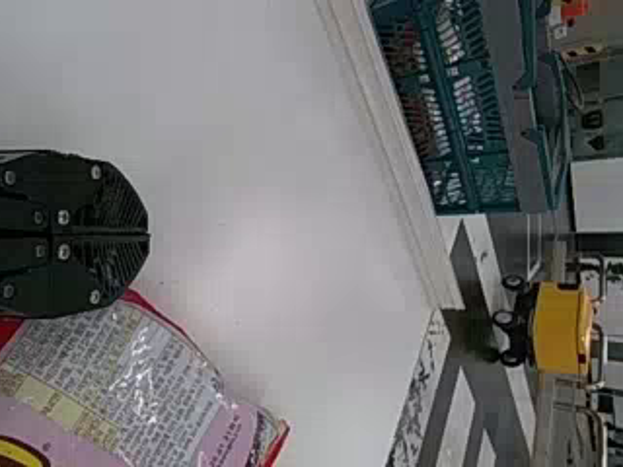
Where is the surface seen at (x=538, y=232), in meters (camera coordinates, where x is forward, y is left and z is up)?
(6.419, -3.295, 0.015)

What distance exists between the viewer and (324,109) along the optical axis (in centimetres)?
41.5

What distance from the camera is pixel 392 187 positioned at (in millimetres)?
522

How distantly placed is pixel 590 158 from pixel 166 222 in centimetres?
1071.0

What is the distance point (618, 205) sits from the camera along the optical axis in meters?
9.254

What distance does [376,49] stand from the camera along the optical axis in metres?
0.423

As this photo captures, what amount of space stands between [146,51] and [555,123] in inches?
23.81

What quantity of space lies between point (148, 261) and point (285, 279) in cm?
13.6

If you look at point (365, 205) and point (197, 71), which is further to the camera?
point (365, 205)

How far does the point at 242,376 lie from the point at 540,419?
6.870 metres

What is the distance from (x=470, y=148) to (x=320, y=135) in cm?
21.7

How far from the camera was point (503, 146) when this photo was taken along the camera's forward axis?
510 mm

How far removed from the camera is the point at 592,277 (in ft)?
26.648

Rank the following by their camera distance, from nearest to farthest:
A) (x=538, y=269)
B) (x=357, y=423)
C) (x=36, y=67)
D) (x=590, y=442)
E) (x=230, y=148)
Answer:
(x=36, y=67) < (x=230, y=148) < (x=357, y=423) < (x=538, y=269) < (x=590, y=442)

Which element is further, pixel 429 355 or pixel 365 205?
pixel 429 355

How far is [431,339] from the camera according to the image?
2.747 meters

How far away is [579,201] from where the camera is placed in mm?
9519

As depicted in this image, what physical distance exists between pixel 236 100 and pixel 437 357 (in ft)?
9.215

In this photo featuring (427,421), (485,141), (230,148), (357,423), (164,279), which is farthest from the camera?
(427,421)

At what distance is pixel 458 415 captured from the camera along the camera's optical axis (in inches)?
124.67

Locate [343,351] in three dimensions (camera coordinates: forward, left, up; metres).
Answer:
(0.433, -0.032, -0.119)

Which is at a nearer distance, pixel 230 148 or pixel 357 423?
pixel 230 148

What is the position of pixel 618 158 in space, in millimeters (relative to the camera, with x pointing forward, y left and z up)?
(8923, -6133, 1510)
